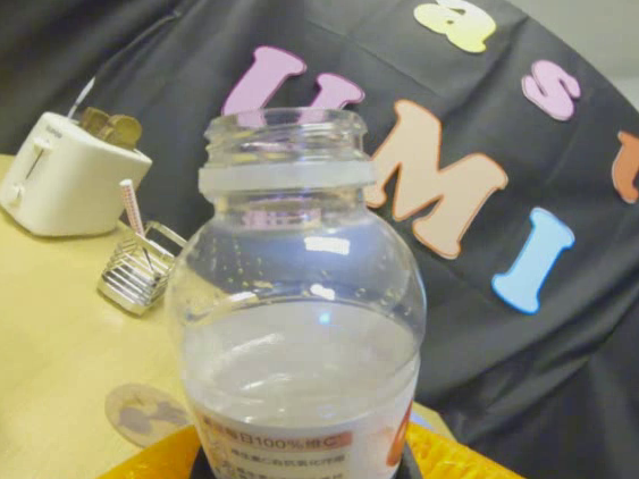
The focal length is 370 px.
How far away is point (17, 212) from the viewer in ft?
1.168

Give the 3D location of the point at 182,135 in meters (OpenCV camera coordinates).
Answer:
(-0.328, -0.295, 0.830)

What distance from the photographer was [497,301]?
2.638ft

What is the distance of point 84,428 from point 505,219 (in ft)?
3.030

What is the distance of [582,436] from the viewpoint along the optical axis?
0.622 meters

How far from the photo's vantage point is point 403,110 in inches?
33.00

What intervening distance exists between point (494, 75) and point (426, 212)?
0.535m

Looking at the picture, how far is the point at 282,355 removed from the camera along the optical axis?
74mm

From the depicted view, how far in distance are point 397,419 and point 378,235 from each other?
5.4cm

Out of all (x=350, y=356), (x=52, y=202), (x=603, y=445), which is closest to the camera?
(x=350, y=356)

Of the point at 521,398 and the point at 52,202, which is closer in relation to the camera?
the point at 52,202

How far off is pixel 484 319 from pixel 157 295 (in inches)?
28.01

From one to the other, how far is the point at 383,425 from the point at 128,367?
0.926 feet

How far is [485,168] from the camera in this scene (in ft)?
2.744

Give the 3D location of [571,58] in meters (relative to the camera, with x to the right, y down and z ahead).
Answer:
(0.861, -0.749, 0.910)

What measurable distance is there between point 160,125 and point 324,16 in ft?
1.840

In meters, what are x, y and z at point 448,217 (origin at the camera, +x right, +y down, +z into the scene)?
(0.298, -0.063, 0.825)

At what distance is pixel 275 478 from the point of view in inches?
2.94

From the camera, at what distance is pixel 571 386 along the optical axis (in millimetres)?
743

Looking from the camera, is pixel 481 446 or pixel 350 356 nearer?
pixel 350 356

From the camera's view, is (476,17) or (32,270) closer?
(32,270)

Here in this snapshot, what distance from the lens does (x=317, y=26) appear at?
0.861 meters

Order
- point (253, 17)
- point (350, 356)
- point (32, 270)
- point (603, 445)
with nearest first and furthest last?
point (350, 356), point (32, 270), point (603, 445), point (253, 17)
